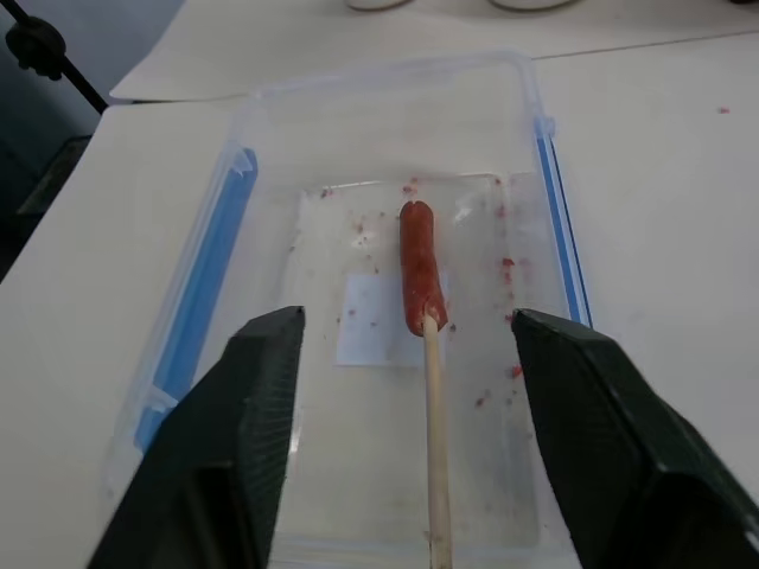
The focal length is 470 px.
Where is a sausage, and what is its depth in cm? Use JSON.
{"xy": [422, 295], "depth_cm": 20.4}
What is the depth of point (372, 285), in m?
0.253
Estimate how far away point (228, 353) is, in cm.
7.7
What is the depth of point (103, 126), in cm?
42.1
